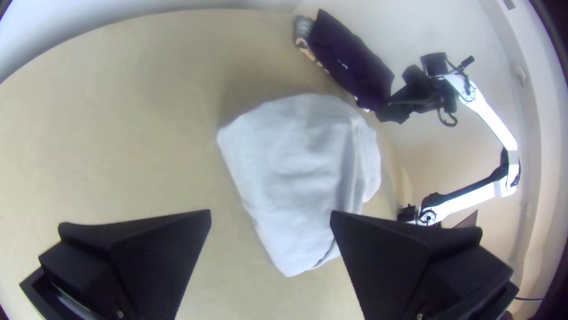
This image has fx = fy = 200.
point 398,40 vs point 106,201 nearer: point 106,201
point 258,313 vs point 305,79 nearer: point 258,313
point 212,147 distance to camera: 21.6 cm
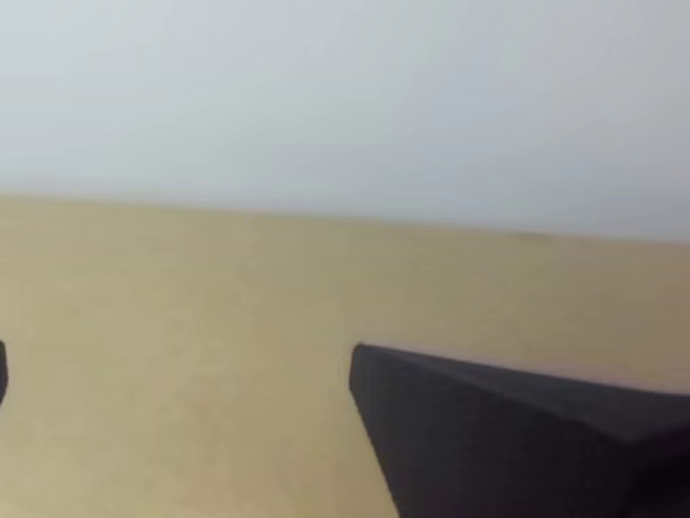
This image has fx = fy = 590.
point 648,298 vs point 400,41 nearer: point 648,298
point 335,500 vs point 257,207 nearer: point 335,500
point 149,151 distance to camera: 71.9 cm
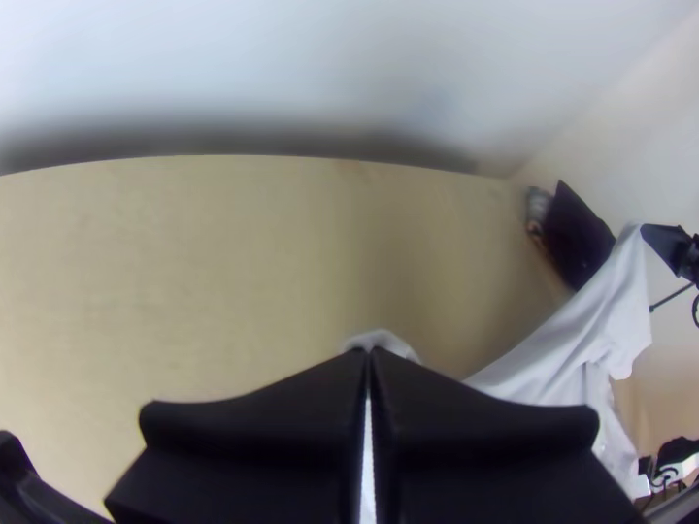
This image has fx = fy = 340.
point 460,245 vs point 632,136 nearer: point 460,245
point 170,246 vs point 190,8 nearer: point 170,246
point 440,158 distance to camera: 82.2 cm
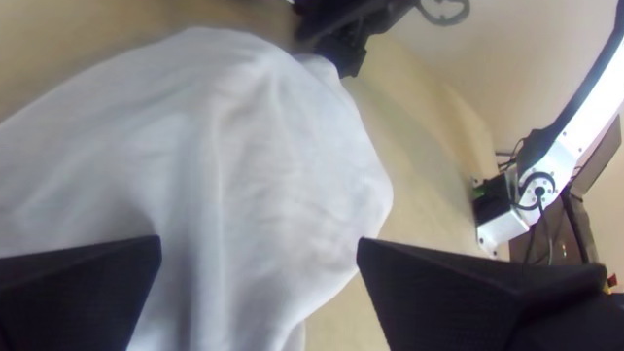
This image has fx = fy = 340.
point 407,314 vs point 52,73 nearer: point 407,314
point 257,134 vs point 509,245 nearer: point 257,134
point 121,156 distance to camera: 14.4 cm
